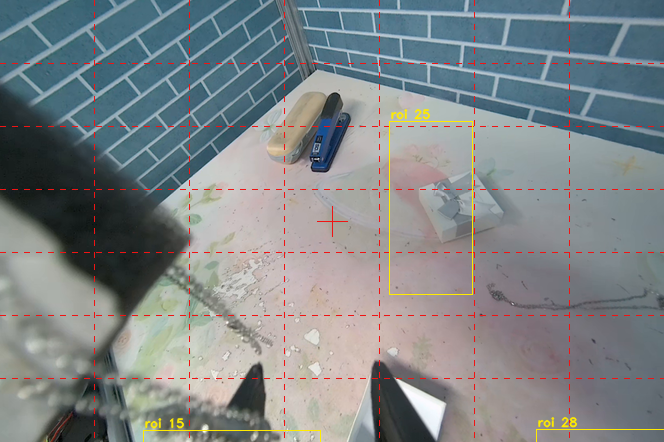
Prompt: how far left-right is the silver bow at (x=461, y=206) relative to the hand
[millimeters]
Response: Right 194 mm.

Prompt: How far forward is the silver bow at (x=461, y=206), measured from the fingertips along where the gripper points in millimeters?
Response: 265 mm.

